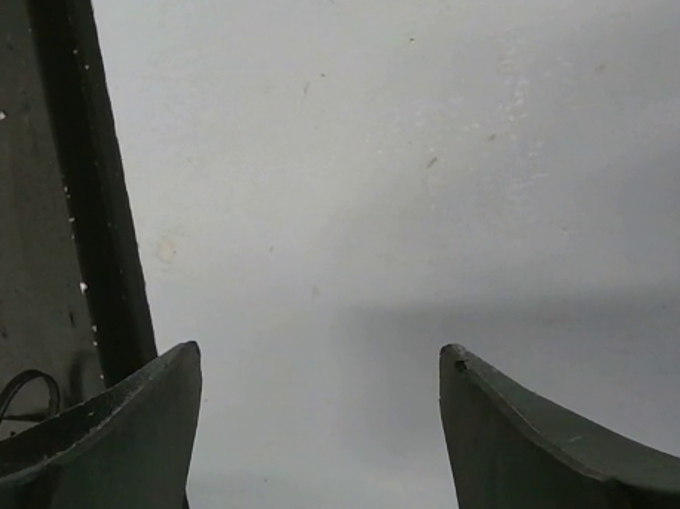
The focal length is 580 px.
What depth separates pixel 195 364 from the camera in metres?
0.142

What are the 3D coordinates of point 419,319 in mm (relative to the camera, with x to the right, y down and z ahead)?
(28, 23, 205)

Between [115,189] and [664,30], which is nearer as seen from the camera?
[664,30]

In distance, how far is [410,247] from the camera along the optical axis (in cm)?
20.3

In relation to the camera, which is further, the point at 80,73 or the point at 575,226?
the point at 80,73

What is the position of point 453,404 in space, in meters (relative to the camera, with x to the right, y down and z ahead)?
(0.026, 0.034, 0.132)

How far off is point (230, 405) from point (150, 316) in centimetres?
5.6

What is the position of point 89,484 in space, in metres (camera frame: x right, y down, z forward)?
(-0.035, 0.032, 0.077)

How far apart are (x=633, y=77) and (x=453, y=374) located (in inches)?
4.05

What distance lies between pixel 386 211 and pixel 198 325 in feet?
0.324

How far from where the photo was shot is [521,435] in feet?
0.286

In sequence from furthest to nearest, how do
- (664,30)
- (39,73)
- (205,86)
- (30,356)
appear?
(30,356)
(39,73)
(205,86)
(664,30)

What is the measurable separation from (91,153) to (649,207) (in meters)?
0.229

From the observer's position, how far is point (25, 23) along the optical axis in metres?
0.259

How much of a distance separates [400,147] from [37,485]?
159 mm

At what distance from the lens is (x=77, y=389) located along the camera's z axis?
280mm

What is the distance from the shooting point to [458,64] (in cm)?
18.8

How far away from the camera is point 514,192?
186mm

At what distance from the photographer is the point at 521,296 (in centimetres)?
19.0

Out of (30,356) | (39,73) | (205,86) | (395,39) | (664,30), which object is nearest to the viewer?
(664,30)

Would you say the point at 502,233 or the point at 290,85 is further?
the point at 290,85

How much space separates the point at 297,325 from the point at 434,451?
2.75 inches

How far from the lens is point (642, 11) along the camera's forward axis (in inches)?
6.55
